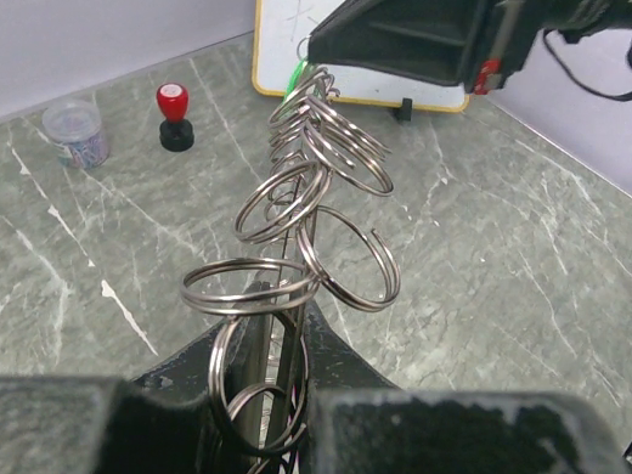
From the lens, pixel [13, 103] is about 0.59 meters away.
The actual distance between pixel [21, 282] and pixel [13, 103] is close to 0.28 meters.
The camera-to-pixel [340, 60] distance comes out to 0.25 meters.
